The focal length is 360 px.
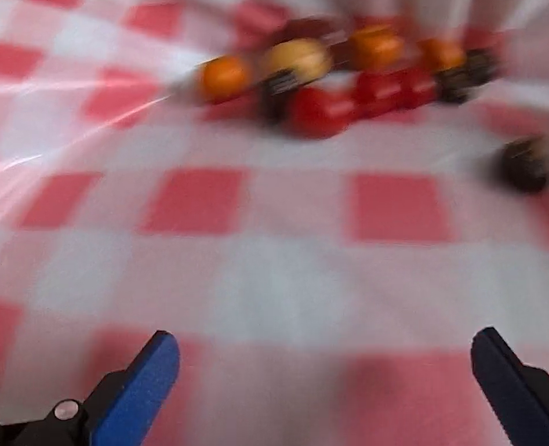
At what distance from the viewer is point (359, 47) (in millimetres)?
280

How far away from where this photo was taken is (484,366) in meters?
0.090

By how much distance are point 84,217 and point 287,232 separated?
5.00 inches

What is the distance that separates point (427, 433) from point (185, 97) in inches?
11.57

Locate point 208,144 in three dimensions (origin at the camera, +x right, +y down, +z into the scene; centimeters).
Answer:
(-4.5, -5.3, 23.4)

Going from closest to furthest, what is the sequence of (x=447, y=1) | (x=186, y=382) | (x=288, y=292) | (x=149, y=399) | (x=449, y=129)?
1. (x=149, y=399)
2. (x=186, y=382)
3. (x=288, y=292)
4. (x=449, y=129)
5. (x=447, y=1)

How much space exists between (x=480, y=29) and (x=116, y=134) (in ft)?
1.132

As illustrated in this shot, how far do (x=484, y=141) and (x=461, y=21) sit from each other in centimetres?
15.1

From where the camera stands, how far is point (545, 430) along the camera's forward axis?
5.1cm

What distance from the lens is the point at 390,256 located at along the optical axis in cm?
15.6

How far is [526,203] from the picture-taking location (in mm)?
169

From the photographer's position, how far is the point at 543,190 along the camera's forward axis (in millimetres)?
175

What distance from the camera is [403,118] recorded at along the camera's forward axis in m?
0.238

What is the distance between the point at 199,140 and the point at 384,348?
18.0 cm

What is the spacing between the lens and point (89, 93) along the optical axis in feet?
0.803

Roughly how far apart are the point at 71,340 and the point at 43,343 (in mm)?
19

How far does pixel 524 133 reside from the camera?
0.219 m

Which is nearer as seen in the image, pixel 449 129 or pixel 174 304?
pixel 174 304

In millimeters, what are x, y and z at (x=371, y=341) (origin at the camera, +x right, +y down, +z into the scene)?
(37, 46, 129)

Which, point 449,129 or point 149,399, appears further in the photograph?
point 449,129

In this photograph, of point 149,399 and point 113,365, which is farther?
point 113,365

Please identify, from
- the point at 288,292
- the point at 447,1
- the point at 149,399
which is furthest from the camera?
the point at 447,1

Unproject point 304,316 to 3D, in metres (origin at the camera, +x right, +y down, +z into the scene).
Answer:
(0.011, 0.038, 0.141)
